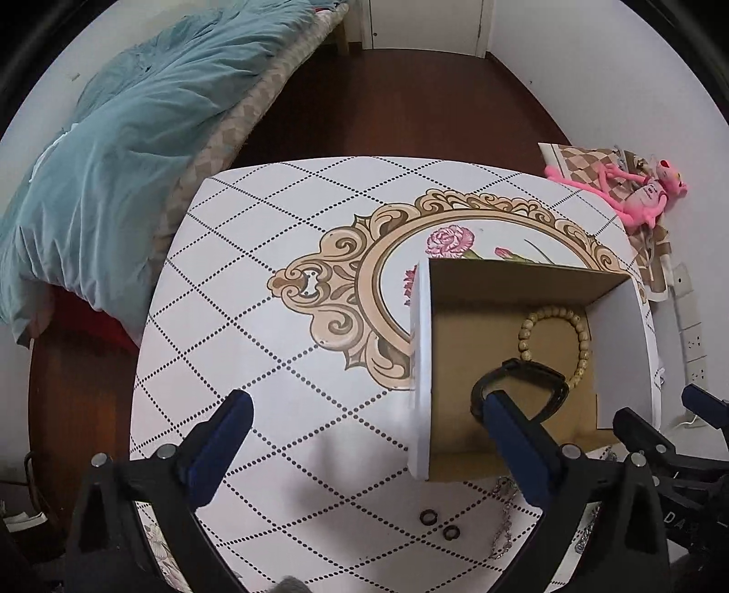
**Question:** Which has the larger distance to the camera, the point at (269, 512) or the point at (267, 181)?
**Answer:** The point at (267, 181)

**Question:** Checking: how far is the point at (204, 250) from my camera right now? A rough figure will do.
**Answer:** 26 cm

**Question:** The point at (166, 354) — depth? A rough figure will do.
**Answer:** 22 cm

